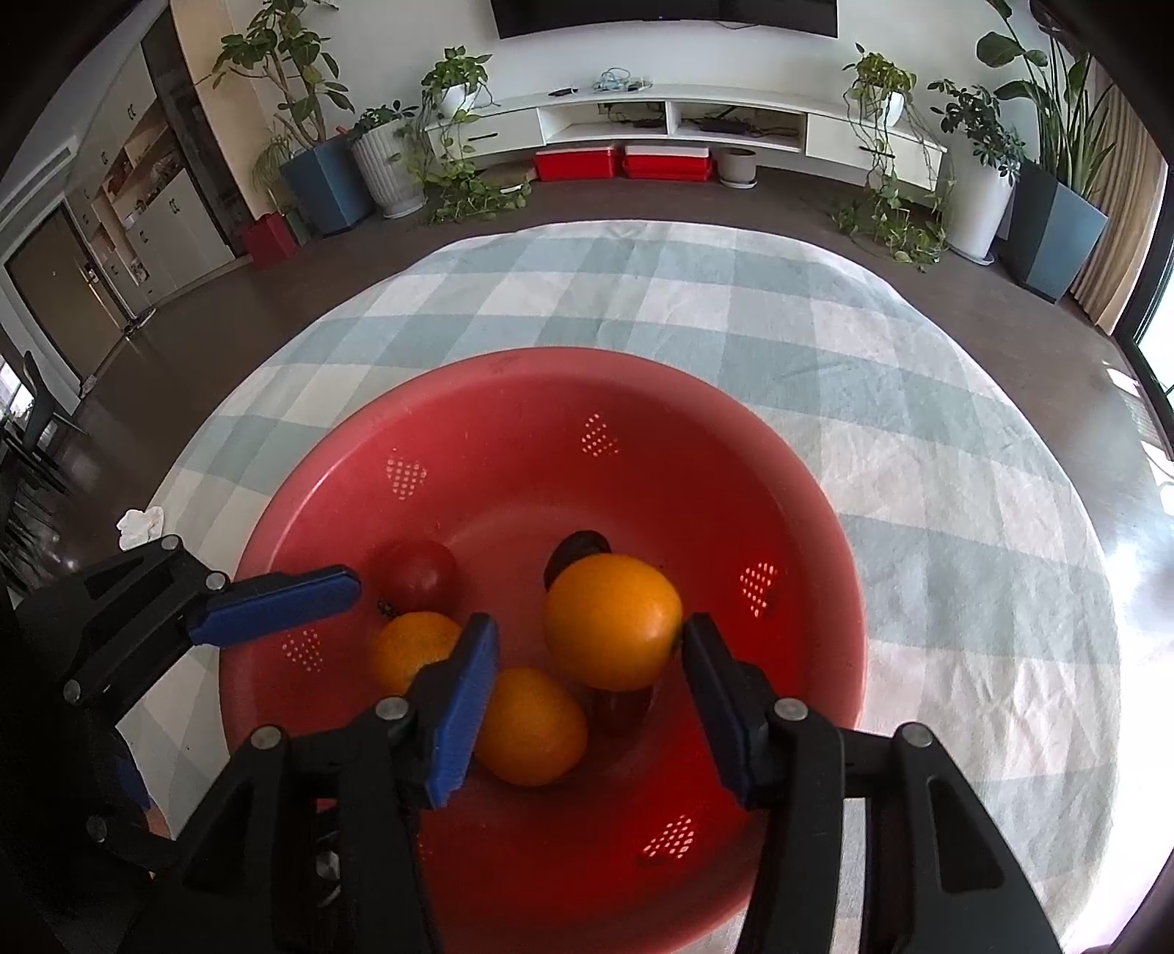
Q: Ignore everything else; how wide is the larger smooth orange?
A: 0.036 metres
Q: Please tell me the depth of the pale green-and-white checked cloth as seen from the camera.
A: 0.189 metres
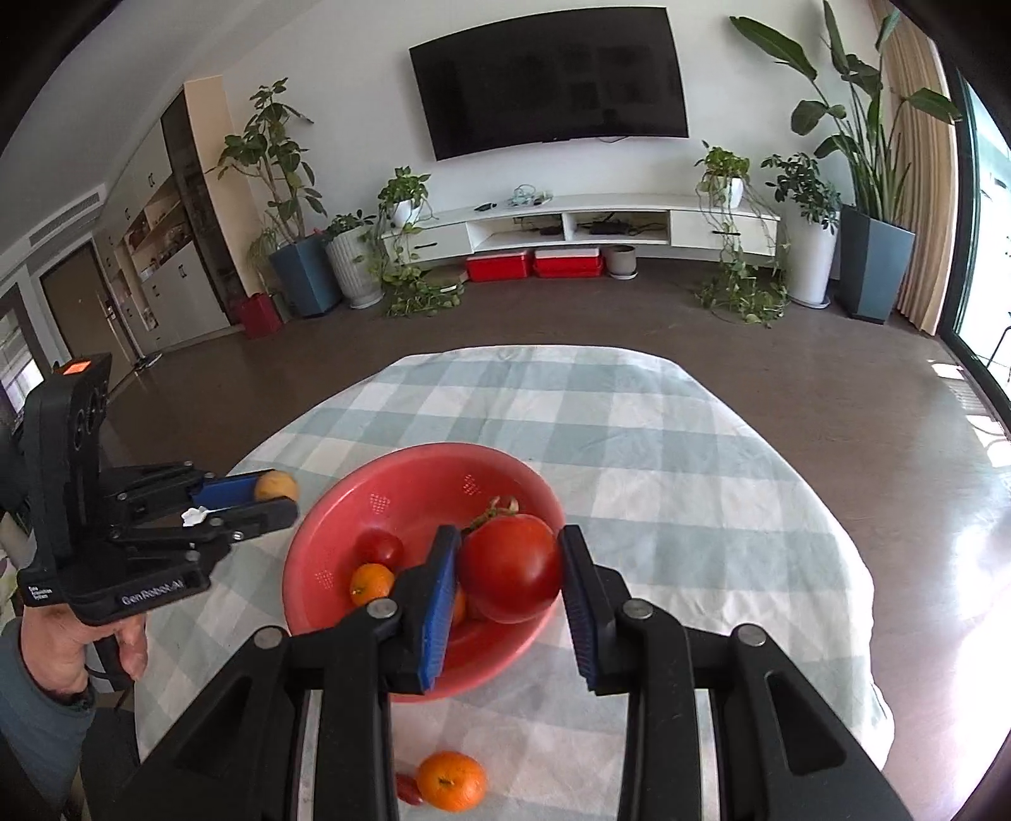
Q: Ignore everything else; how wide is the red tomato?
A: 0.029 metres
Q: Please tell me the depth of the red tomato as seen from the camera.
A: 0.100 metres
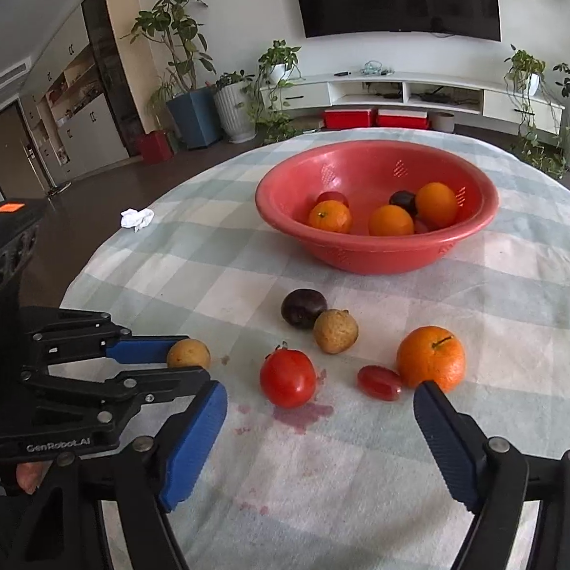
Q: Ignore everything else; how wide is the tomato?
A: 0.032 metres
Q: Please tell me the depth of the tomato as seen from the camera.
A: 0.153 metres
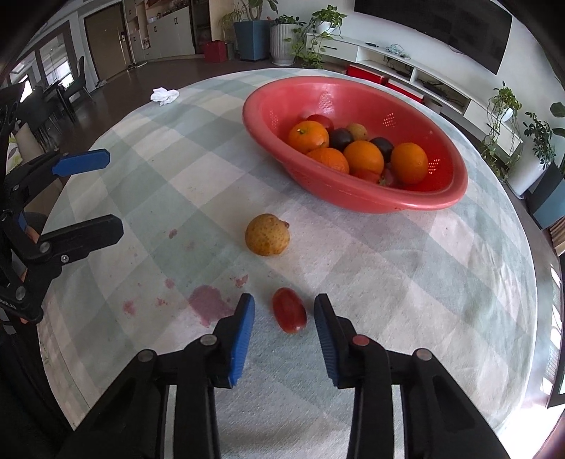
Q: Ignore everything else; how wide is the round yellow-brown fruit?
A: 0.027 metres
Q: Please tell me the depth of the small red tomato as seen from the camera.
A: 0.114 metres
